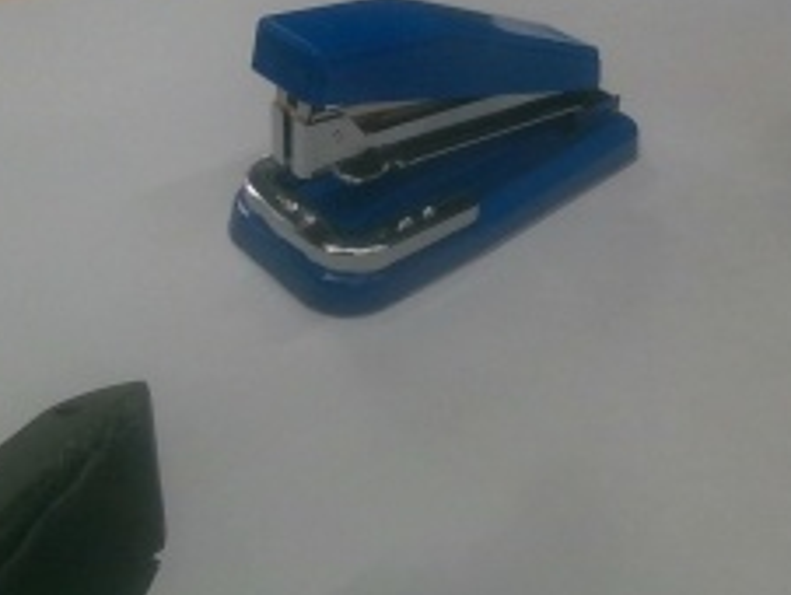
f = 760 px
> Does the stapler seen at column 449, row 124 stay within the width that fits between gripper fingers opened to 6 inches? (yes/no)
Yes
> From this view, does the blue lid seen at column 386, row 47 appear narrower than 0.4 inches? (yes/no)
No
